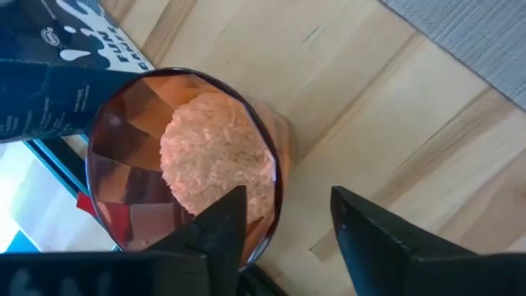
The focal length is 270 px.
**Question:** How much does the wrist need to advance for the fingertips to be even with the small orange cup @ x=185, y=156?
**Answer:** Close to 2.2 cm.

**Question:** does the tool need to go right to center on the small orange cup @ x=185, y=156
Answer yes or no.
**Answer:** no

